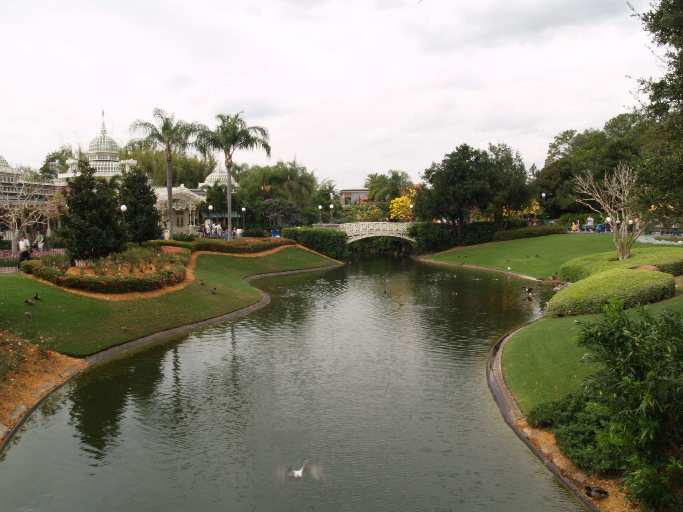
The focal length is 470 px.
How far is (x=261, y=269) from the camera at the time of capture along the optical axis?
40.1 m

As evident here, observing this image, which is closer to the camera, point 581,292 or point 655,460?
point 655,460

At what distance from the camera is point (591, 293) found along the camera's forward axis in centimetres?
1800

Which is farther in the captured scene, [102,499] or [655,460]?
[102,499]

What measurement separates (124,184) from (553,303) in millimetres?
29669

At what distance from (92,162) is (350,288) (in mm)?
39679

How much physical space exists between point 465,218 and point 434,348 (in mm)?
42666

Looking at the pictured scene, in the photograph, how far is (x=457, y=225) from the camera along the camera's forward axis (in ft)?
187

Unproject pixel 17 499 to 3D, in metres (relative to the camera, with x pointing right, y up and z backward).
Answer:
(-5.92, -4.47, -8.55)

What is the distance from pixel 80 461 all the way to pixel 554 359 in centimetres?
1229

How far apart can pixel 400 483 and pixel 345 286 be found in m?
24.9

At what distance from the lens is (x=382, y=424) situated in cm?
1134

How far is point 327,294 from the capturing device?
1185 inches

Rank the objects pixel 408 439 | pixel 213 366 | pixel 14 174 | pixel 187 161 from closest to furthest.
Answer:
pixel 408 439 < pixel 213 366 < pixel 14 174 < pixel 187 161

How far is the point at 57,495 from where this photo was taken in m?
8.69

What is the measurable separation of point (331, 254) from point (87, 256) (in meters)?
31.0

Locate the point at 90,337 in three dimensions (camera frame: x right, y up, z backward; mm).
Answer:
(-9086, -2959, -16891)

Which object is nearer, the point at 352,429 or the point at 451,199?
the point at 352,429

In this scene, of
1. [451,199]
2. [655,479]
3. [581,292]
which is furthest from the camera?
[451,199]

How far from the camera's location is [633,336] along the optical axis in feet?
23.6

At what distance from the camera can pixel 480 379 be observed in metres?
14.4

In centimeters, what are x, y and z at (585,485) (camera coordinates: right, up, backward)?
(451, -423, -861)

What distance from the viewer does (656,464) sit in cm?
710
